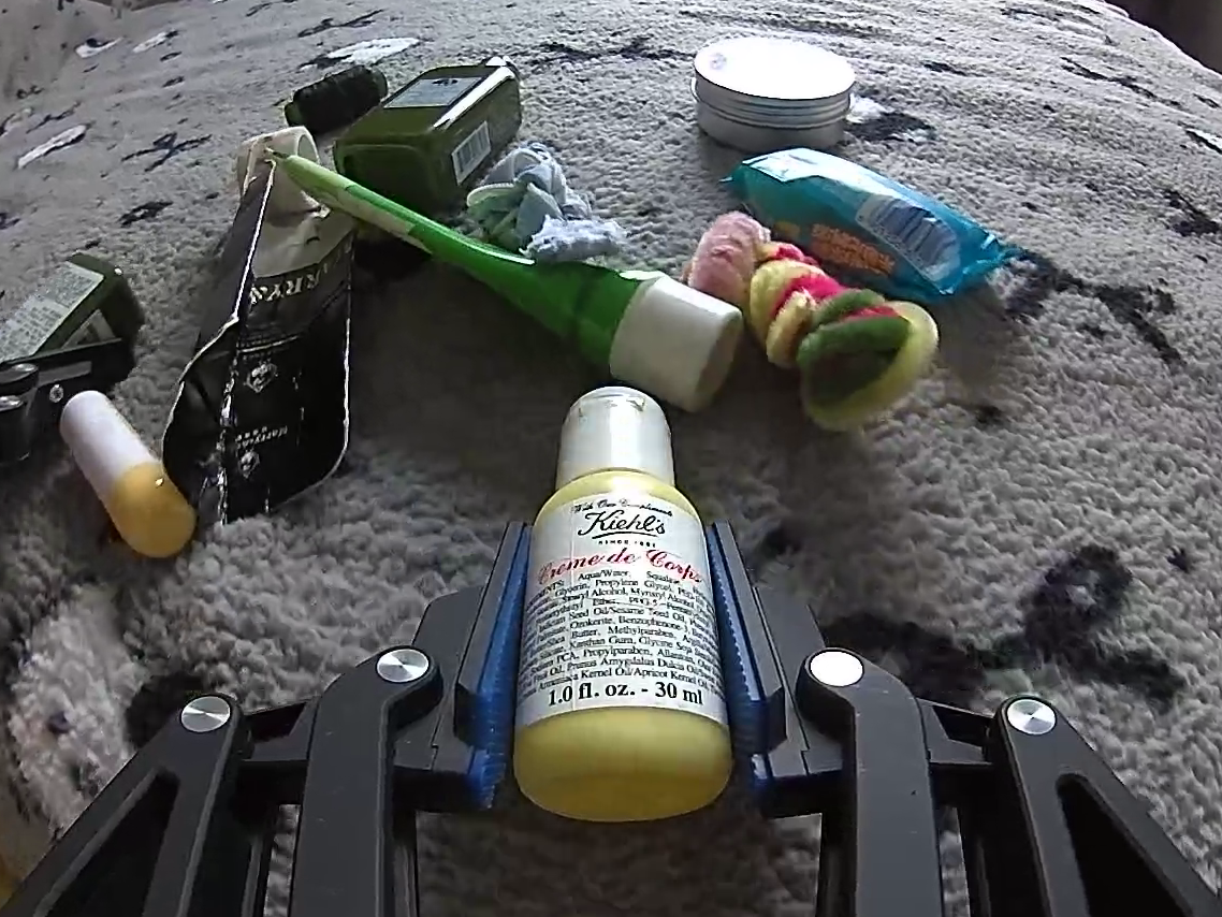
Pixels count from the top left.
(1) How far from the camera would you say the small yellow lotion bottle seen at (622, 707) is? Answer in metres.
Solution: I'd estimate 0.074 metres.
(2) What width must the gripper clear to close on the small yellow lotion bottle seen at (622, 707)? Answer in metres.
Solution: Approximately 0.027 metres.
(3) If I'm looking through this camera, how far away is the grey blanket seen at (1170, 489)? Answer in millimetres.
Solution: Looks like 123 millimetres.
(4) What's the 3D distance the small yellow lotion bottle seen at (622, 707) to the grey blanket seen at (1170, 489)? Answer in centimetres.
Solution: About 15.1 centimetres, straight-line.
